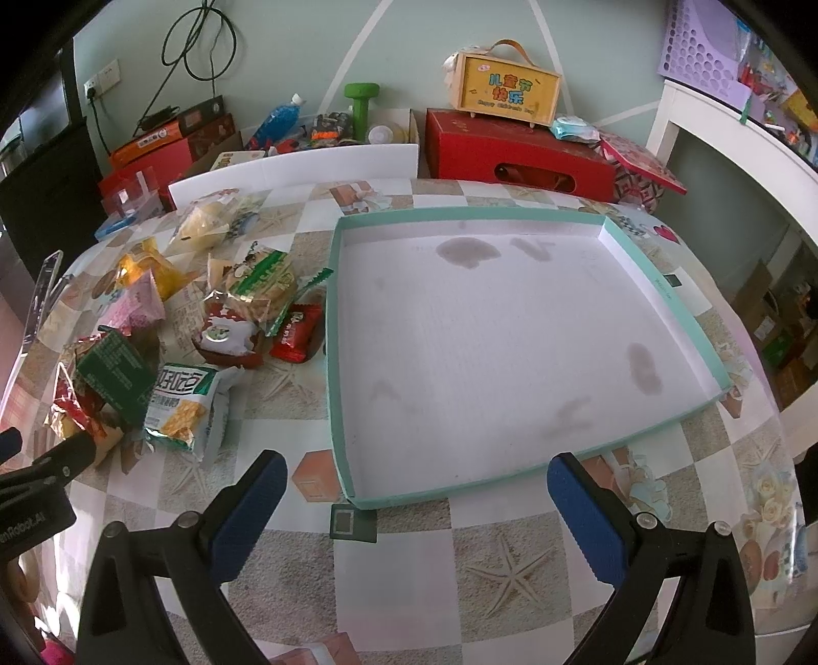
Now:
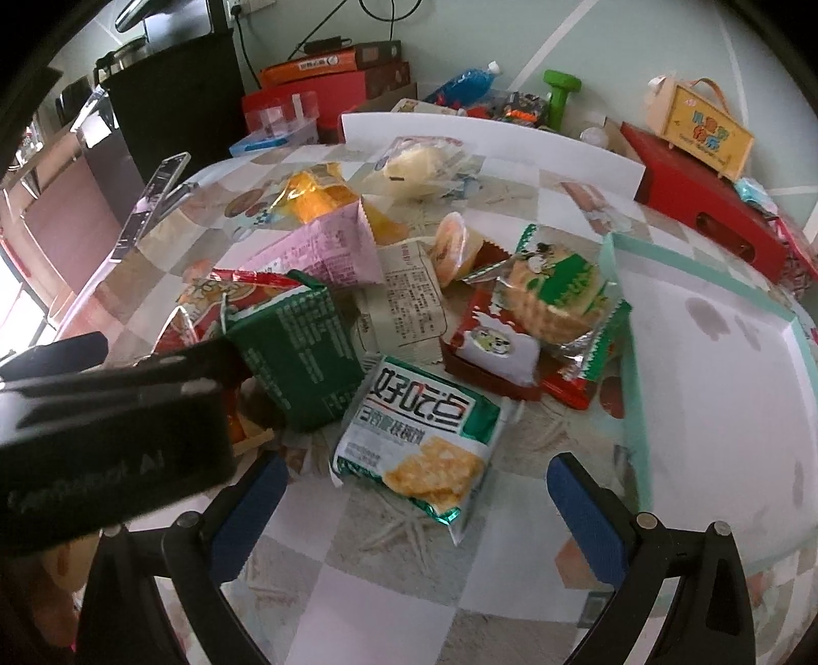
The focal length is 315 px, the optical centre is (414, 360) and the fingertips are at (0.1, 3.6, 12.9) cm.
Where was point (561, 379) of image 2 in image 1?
[282, 344]
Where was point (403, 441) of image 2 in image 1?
[169, 407]
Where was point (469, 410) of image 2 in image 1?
[201, 378]
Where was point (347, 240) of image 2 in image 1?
[141, 297]
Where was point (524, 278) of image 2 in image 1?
[230, 284]
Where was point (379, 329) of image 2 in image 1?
[170, 349]
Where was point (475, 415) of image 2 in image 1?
[203, 380]
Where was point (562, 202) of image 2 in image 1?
[325, 206]
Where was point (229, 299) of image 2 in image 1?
[81, 351]
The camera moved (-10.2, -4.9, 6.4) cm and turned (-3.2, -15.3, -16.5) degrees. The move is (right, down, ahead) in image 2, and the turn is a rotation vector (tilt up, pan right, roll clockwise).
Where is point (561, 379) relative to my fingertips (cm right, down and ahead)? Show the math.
In image 1: (282, 344)
Lens distortion: too large to triangulate
Estimated depth ≈ 14.9 cm
Right of the camera ≈ 7.6 cm
Down from the camera ≈ 1.0 cm
From the fingertips = (right, down, depth) - fingertips = (7.6, 1.0, 14.9) - (0.1, 3.6, 12.9) = (7.5, -2.6, 2.0) cm
Would the fingertips close on that exact spot? no
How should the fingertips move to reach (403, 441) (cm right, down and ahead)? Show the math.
In image 1: (169, 407)
Lens distortion: too large to triangulate
Estimated depth ≈ 11.9 cm
Right of the camera = (x - centre x) × depth / focal length = (403 - 414) × 11.9 / 315 = -0.4 cm
Down from the camera = (y - centre y) × depth / focal length = (441 - 360) × 11.9 / 315 = 3.1 cm
From the fingertips = (right, down, depth) - fingertips = (-0.4, 3.1, 11.9) - (0.1, 3.6, 12.9) = (-0.5, -0.5, -1.0) cm
Would the fingertips close on that exact spot? yes
